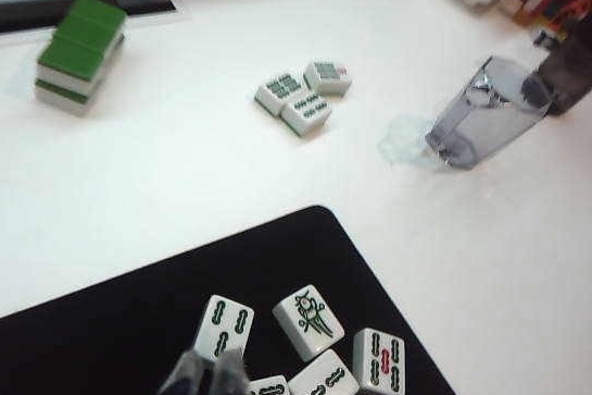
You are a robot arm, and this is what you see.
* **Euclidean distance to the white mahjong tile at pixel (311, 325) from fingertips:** 271 mm.
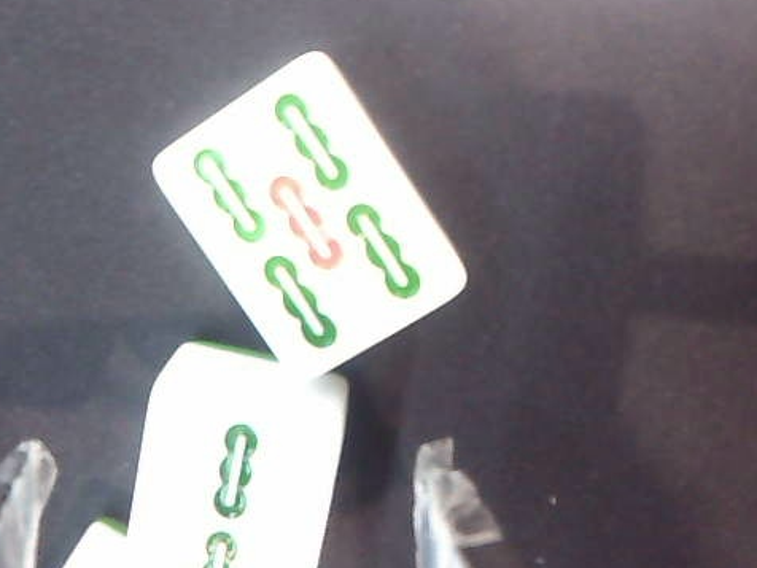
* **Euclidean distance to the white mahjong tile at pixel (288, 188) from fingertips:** 44 mm.
